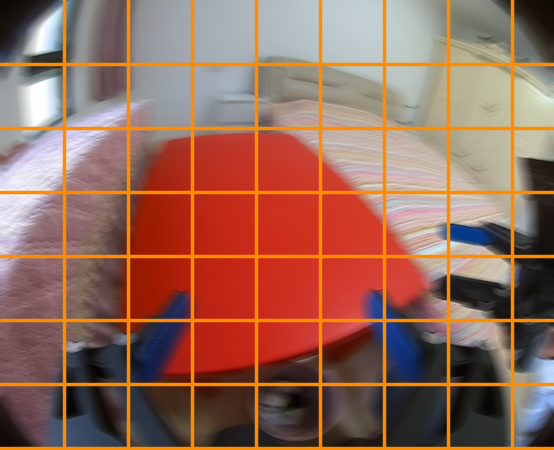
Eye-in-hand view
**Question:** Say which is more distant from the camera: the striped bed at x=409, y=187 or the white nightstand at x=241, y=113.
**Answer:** white nightstand

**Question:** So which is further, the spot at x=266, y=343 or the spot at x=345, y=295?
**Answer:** spot at x=345, y=295

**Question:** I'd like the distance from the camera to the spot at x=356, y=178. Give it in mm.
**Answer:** 722

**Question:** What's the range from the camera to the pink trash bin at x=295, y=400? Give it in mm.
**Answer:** 497

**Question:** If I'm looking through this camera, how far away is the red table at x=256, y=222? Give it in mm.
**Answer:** 393

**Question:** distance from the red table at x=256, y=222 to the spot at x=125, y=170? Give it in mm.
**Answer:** 333

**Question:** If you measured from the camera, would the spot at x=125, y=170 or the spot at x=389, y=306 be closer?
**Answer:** spot at x=389, y=306

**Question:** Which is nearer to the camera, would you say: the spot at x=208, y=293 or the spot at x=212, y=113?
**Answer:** spot at x=208, y=293

